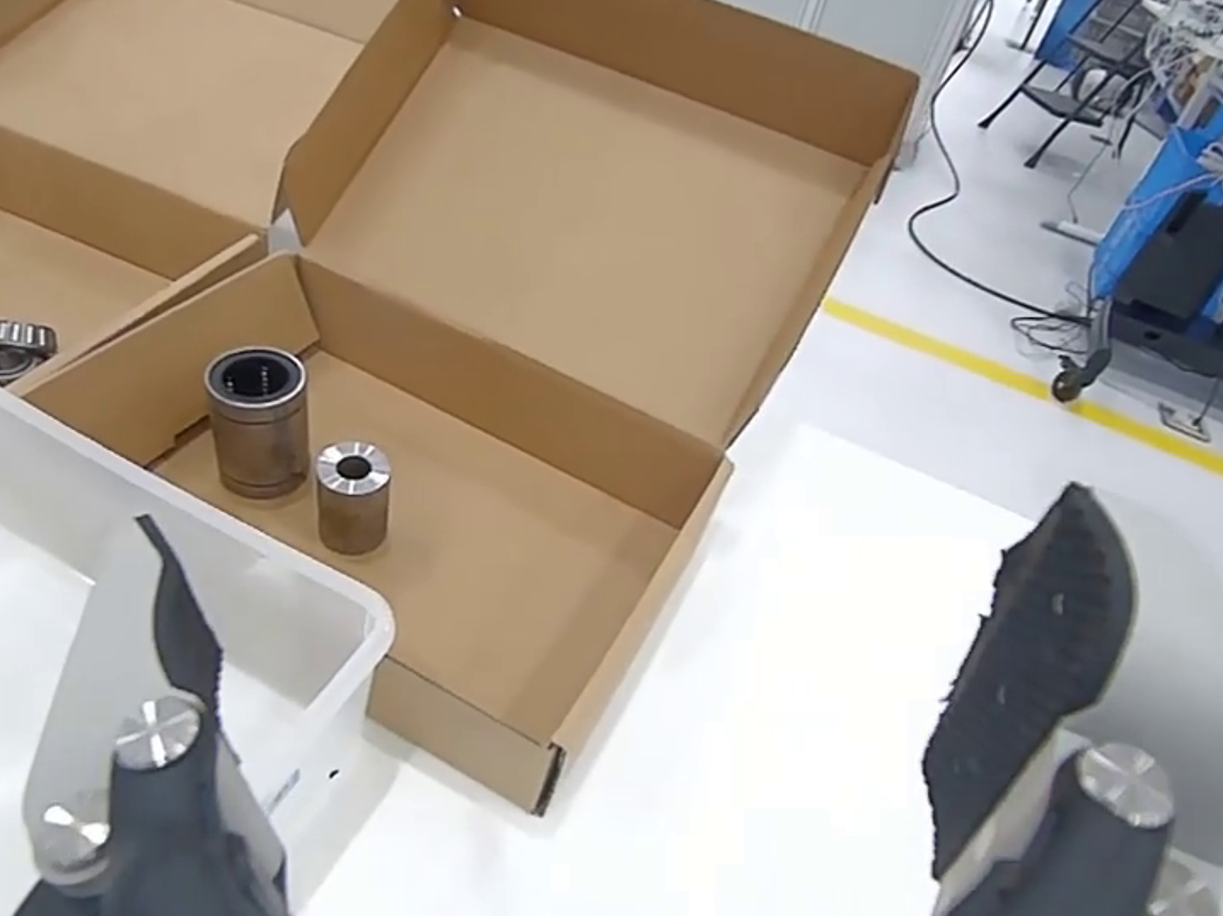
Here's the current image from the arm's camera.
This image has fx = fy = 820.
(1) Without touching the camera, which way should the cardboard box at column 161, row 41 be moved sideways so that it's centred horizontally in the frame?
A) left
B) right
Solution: B
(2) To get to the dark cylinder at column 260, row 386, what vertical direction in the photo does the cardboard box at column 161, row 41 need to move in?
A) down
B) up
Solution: A
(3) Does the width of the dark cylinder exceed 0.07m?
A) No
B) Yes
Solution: A
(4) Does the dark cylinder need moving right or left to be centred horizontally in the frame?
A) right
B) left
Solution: A
